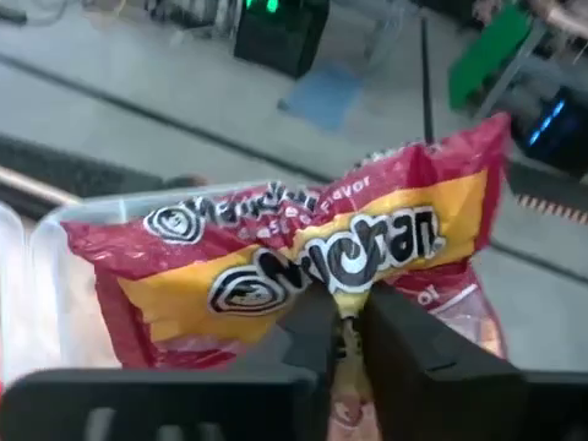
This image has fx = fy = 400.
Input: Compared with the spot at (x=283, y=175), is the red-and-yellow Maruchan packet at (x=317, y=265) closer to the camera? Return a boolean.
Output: true
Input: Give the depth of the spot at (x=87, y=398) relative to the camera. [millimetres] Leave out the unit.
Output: 34
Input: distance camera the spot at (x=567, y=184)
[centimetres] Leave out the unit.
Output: 275.9
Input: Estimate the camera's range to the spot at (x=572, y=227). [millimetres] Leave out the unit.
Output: 2348
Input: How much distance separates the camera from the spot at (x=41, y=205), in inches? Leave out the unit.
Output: 16.7
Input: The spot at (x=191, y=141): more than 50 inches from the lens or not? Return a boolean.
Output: true
